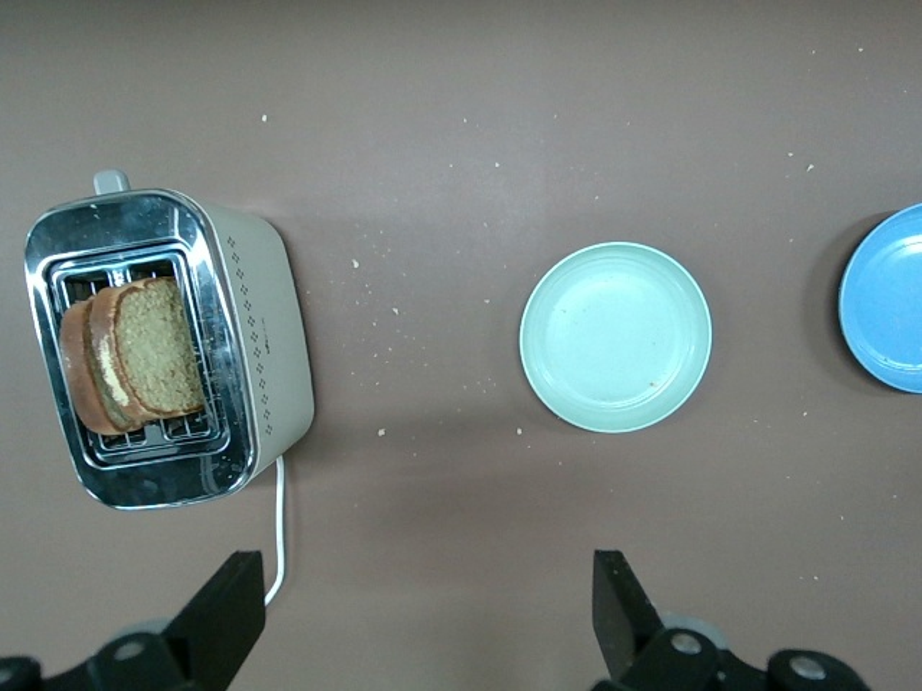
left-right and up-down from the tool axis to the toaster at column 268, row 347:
Left 6.4 in / up 1.5 in.
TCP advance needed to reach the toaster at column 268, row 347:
12.9 in.
